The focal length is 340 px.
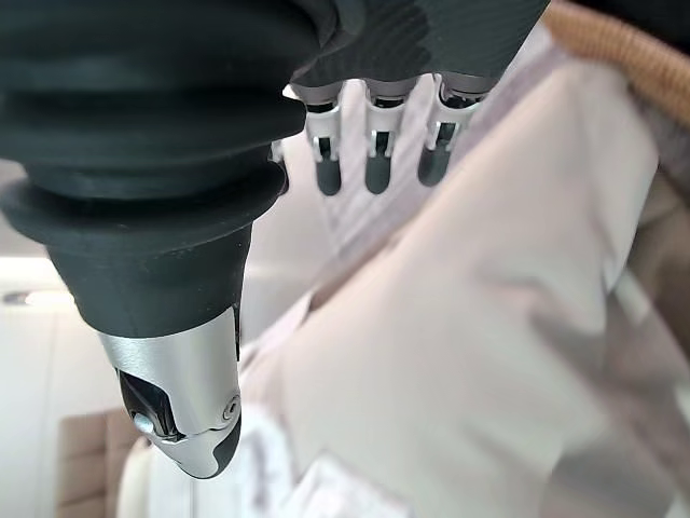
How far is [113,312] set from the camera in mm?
67

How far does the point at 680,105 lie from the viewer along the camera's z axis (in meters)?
0.329

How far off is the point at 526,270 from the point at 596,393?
0.321ft

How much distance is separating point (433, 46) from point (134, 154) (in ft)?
0.234

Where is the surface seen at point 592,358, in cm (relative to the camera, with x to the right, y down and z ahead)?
(18.9, 6.1, 24.5)

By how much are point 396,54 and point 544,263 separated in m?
0.254

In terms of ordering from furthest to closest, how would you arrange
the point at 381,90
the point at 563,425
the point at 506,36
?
1. the point at 563,425
2. the point at 381,90
3. the point at 506,36

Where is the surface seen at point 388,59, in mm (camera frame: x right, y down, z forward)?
(14, -53, 84)

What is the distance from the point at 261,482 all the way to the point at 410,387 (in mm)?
262

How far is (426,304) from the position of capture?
298 mm

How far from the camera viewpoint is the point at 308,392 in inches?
15.41

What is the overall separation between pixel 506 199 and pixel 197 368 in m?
0.323

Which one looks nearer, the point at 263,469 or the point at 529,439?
the point at 529,439

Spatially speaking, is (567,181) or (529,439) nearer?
(529,439)

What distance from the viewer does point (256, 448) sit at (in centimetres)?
44.3

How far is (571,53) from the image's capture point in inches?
16.28

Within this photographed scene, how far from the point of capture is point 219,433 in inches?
3.89

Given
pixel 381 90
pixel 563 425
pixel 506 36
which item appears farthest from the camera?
pixel 563 425

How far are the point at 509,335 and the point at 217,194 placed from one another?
253 millimetres

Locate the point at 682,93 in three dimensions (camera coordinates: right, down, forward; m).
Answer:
(0.323, -0.166, 0.303)

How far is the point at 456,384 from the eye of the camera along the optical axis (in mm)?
263

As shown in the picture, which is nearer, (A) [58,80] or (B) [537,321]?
(A) [58,80]

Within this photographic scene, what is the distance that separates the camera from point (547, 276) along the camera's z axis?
0.269 m
